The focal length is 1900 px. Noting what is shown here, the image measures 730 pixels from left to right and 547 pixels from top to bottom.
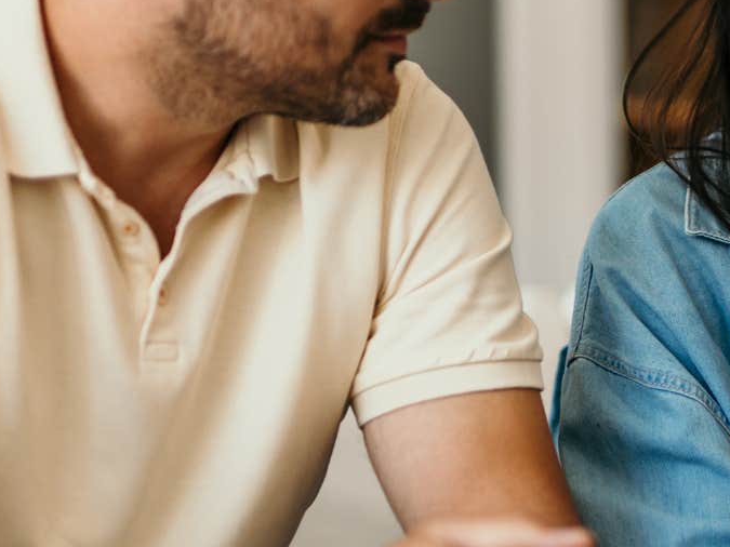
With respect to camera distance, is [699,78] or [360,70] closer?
[360,70]

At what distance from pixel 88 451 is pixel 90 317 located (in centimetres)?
8

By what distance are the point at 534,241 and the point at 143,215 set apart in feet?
7.23

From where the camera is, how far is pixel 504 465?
125cm

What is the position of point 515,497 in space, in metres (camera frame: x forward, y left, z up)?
(1.24, -0.10, -0.15)

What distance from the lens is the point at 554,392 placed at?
1570 mm

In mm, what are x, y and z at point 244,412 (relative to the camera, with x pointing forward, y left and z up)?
(1265, 77, -90)

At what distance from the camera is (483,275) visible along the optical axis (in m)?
1.32

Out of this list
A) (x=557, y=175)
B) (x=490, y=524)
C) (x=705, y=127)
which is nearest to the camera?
(x=490, y=524)

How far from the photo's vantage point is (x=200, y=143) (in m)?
1.28

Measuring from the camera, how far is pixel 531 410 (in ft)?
4.24

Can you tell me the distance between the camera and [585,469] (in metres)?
1.38

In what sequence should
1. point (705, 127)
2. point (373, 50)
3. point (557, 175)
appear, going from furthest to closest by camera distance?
point (557, 175), point (705, 127), point (373, 50)

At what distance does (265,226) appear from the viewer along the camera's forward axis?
131 cm

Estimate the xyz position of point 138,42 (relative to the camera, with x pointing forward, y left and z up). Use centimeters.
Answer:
(123, 14, 15)

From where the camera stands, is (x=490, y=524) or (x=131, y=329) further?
(x=131, y=329)

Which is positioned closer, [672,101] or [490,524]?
[490,524]

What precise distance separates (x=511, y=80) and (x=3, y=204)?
94.6 inches

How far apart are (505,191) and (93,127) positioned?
2.35 meters

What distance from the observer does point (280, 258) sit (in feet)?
4.26

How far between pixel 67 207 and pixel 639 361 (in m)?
0.41

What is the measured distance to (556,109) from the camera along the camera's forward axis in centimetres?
336

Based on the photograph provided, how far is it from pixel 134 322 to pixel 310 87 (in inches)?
7.4
